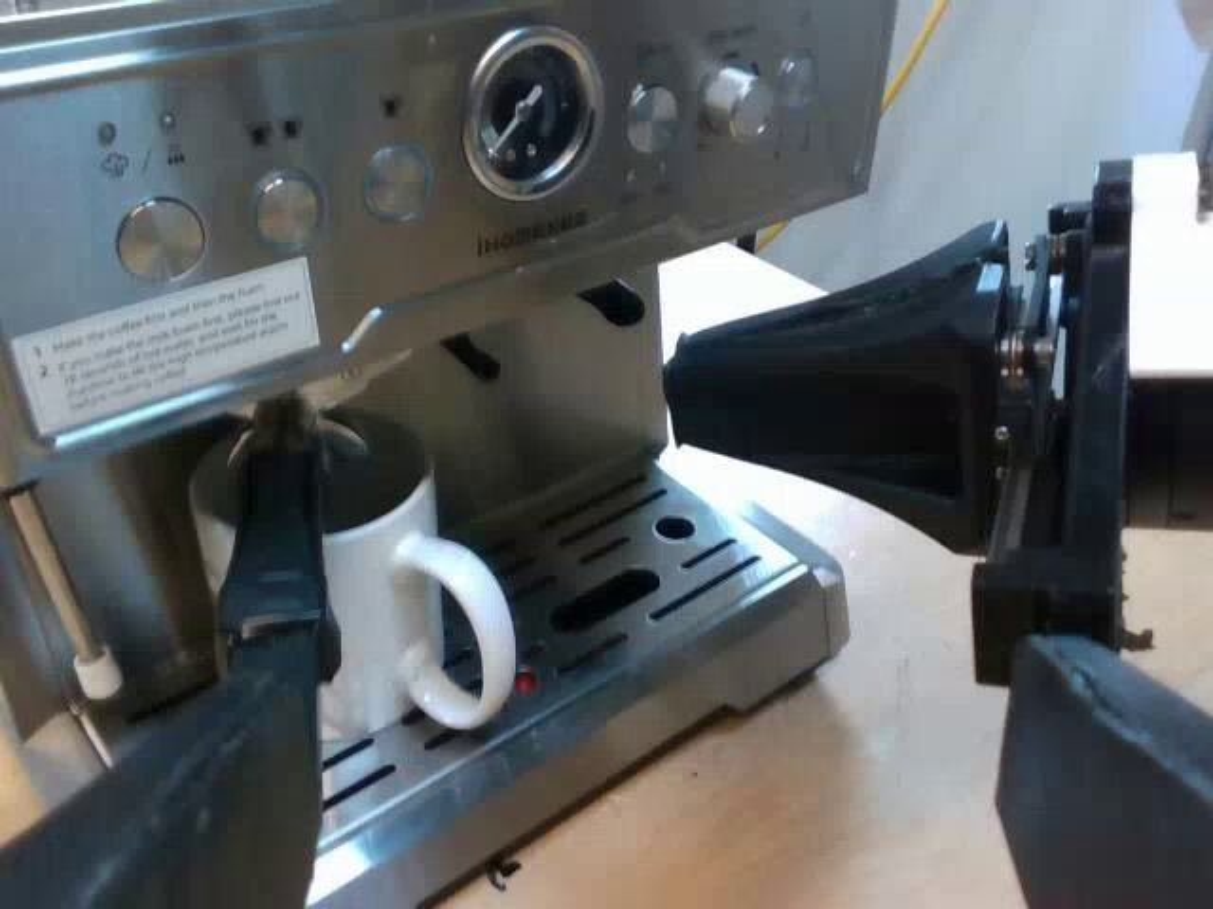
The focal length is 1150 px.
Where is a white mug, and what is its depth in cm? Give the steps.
Pixel: (385, 557)
Edge pixels: (416, 706), (419, 443)
Apparent size = √((419 - 416)² + (706 - 443)²) = 263 px
Actual size ≈ 9.5 cm
Depth = focal length · actual size / apparent size = 1150 · 9.5 / 263 = 41.5 cm
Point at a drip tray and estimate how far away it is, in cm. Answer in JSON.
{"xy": [664, 614], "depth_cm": 47.8}
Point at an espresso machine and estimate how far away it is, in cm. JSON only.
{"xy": [271, 197], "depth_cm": 26.6}
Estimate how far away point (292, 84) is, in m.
0.258
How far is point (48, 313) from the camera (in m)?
0.245
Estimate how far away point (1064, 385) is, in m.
0.199
